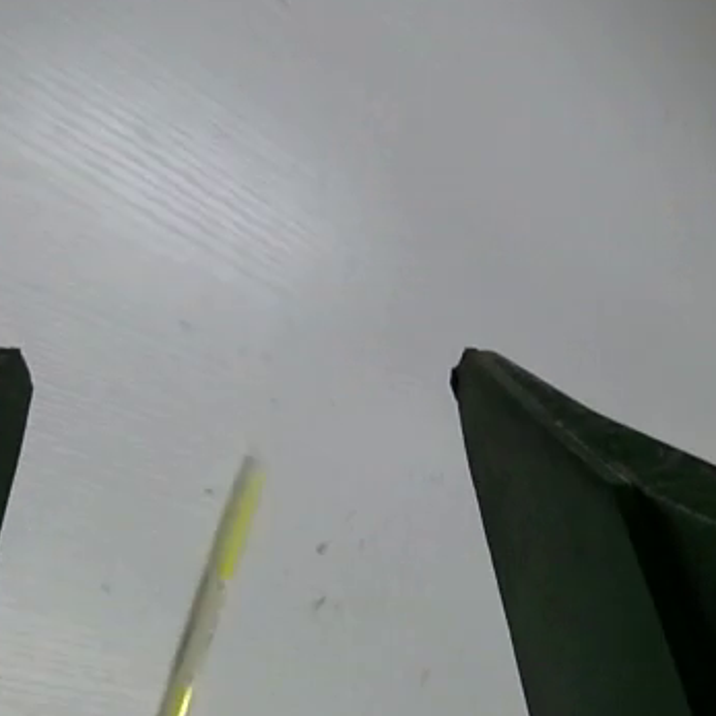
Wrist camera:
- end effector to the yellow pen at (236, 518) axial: 57 mm
